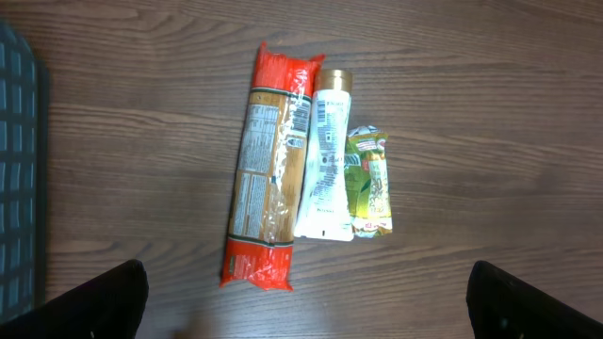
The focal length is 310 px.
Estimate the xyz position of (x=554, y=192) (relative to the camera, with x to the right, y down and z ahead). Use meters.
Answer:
(0.402, 0.036, 0.483)

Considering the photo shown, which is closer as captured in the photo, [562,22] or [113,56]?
[113,56]

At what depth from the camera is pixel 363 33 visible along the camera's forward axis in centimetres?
42.3

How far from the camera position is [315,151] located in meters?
0.384

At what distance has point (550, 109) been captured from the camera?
480 millimetres

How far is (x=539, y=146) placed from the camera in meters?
0.477

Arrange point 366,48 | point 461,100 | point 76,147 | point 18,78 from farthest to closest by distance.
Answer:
point 461,100 → point 366,48 → point 76,147 → point 18,78

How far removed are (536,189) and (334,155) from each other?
0.349 meters

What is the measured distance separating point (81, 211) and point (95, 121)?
4.30 inches

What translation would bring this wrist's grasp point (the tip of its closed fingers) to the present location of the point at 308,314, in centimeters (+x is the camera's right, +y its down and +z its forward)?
(0.9, 16.1, 31.8)

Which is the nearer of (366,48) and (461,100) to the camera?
(366,48)

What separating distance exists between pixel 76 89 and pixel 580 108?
73.1 centimetres

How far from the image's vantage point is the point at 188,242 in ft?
1.259

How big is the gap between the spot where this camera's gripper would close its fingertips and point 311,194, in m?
0.280

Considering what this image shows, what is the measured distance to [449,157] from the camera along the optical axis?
0.449 m

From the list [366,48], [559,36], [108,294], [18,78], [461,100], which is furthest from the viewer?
[559,36]

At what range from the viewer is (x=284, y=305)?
0.407 meters

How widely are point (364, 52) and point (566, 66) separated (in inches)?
13.53

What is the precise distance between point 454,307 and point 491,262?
0.089 meters

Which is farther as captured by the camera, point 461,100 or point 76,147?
point 461,100

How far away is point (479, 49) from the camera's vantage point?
0.456 meters

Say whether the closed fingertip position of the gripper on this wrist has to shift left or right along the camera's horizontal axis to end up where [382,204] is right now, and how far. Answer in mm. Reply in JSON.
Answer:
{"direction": "right", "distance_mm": 97}

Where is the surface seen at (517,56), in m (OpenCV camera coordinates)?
(0.333, -0.177, 0.469)

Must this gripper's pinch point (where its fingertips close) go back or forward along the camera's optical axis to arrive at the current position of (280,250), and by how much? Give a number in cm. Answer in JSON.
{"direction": "forward", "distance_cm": 27.3}

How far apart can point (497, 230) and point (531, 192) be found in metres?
0.084

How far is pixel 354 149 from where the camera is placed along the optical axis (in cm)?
38.1

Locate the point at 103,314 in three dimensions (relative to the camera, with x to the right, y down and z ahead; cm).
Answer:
(-5.1, 3.7, 7.7)
